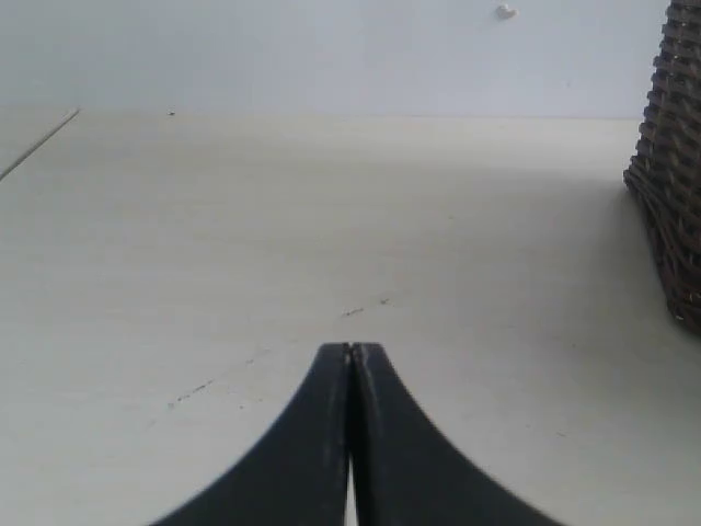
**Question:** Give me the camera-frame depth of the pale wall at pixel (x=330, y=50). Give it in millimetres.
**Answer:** 630 millimetres, roughly.

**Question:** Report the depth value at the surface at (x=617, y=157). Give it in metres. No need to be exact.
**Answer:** Estimated at 0.57 metres.

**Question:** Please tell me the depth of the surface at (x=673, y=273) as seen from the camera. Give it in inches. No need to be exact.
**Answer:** Depth: 16 inches.

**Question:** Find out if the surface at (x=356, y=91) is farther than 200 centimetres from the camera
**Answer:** Nope

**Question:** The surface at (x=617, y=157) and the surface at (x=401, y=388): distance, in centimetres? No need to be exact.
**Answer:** Estimated: 56 centimetres.

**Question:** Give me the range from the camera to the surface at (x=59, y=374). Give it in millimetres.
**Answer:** Maybe 335 millimetres.

